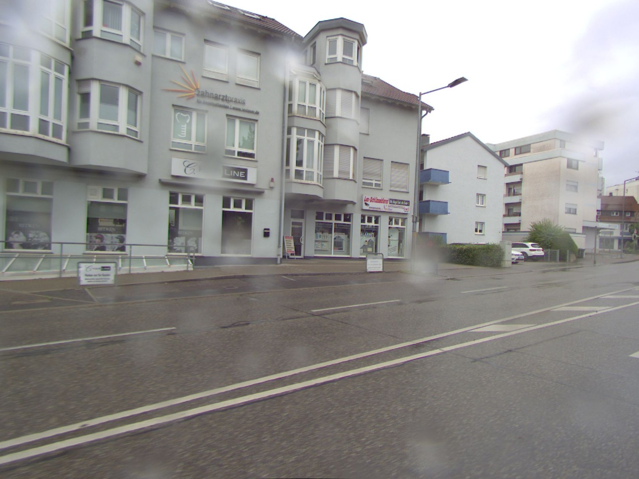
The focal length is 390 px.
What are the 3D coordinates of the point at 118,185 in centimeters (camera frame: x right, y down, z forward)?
(-764, -200, 1469)

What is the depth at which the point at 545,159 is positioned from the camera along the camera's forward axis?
51.8 metres

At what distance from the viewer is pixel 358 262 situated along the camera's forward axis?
19.4m

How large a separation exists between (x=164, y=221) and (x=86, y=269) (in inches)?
191

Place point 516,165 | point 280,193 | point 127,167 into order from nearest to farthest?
point 127,167, point 280,193, point 516,165

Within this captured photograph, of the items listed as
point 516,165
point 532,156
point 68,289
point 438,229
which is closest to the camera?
point 68,289

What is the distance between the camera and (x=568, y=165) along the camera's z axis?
169ft

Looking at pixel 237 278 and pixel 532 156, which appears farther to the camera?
pixel 532 156

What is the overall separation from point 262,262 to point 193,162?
4.80m

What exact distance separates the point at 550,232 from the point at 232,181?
32899 mm

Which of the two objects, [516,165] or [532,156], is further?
[516,165]

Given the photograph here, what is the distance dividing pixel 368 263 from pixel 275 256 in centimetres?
408

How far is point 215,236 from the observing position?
16.1 meters

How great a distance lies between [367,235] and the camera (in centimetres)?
2385

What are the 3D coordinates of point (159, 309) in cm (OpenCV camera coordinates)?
(-624, 260, 1504)

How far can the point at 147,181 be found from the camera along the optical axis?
14855 millimetres

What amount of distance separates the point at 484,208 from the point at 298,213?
21.9 m

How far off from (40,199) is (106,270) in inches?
207

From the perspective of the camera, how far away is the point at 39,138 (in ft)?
38.5

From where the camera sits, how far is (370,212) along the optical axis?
77.8ft

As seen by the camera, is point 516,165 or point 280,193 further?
point 516,165

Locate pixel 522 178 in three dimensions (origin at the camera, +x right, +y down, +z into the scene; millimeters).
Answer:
(27536, -7970, 54541)

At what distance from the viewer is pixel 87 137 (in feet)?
42.0
